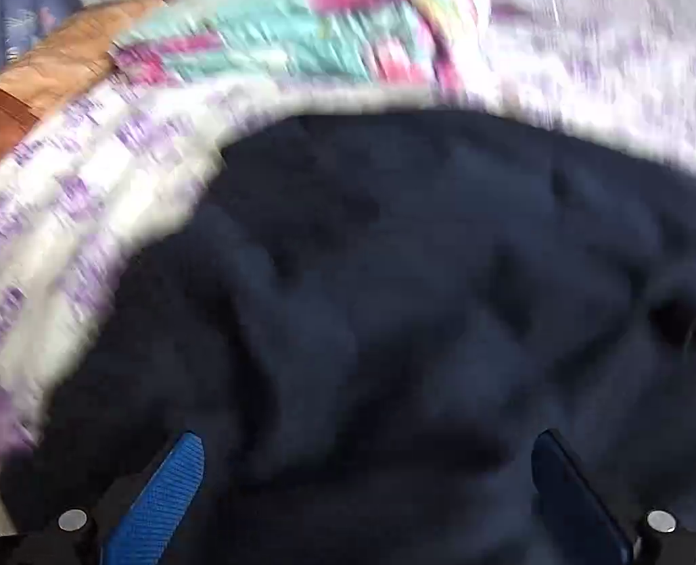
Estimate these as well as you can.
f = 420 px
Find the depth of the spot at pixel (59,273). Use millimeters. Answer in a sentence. The spot at pixel (59,273) has a depth from the camera of 194 mm.
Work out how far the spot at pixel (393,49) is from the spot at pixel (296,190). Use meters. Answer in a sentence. From the spot at pixel (393,49) to the spot at pixel (296,190) it is 0.218 m.
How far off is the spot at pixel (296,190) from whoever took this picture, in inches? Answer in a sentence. In this image, the depth of the spot at pixel (296,190) is roughly 9.2 in.
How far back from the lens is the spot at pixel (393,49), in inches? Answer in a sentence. The spot at pixel (393,49) is at a depth of 13.8 in.
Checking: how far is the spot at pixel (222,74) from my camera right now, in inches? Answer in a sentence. The spot at pixel (222,74) sits 16.0 in from the camera.
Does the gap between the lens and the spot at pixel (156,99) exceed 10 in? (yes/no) yes
